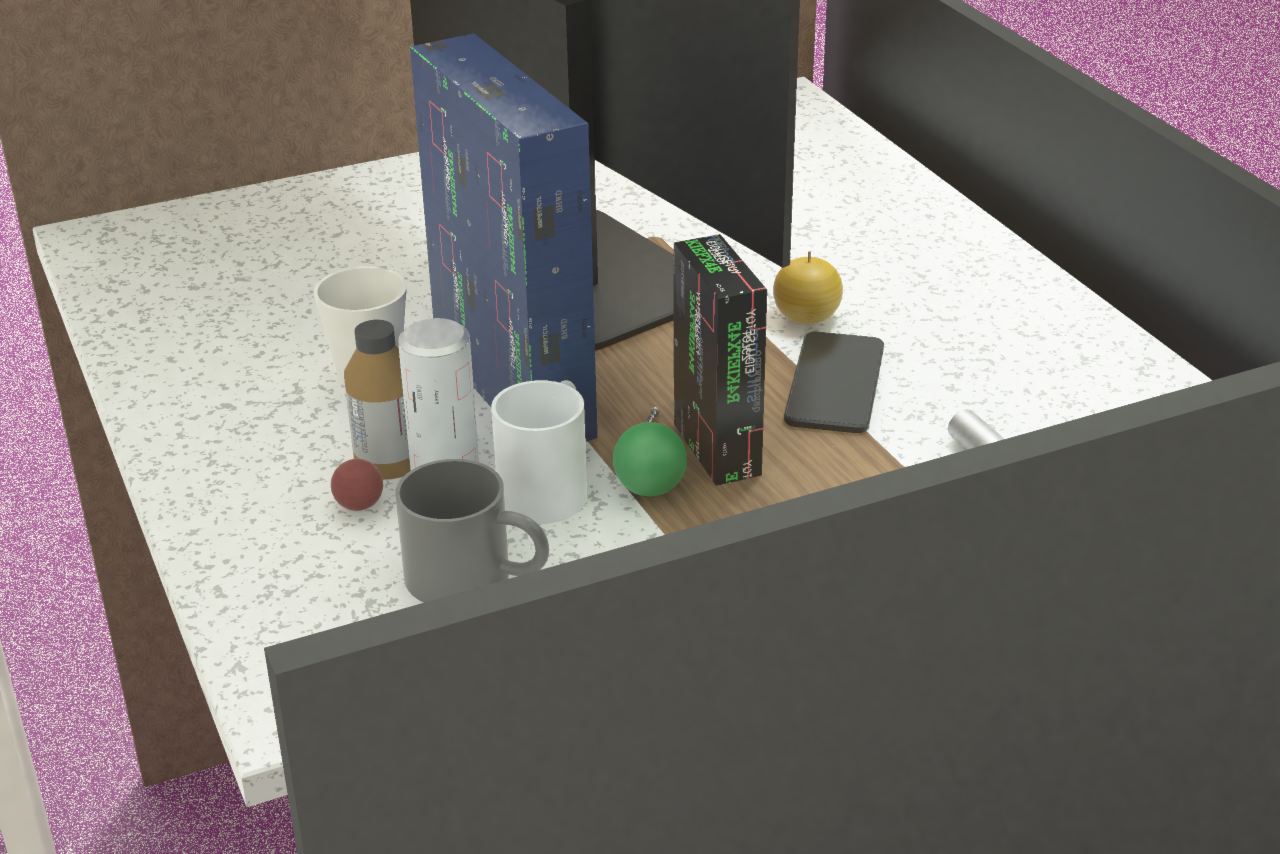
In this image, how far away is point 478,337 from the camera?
4.952 ft

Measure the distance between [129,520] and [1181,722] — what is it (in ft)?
4.171

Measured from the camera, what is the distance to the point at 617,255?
1.728 m

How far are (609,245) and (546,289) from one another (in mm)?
361

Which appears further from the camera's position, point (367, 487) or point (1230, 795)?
point (367, 487)

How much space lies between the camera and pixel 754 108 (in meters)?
1.408

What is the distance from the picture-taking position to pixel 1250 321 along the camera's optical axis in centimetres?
154.7

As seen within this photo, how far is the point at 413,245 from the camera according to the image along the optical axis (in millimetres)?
1772

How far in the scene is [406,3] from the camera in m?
1.857

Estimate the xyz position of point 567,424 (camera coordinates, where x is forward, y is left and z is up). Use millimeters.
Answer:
(1357, 53, 2)

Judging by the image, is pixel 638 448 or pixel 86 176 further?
pixel 86 176

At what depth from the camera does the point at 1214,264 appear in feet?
5.158

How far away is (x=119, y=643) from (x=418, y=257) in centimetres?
66.1

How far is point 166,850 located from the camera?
2.140 meters

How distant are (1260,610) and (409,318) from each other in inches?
32.59

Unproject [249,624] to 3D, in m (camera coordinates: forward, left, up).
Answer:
(1.302, 0.275, -0.139)

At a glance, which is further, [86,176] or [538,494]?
[86,176]
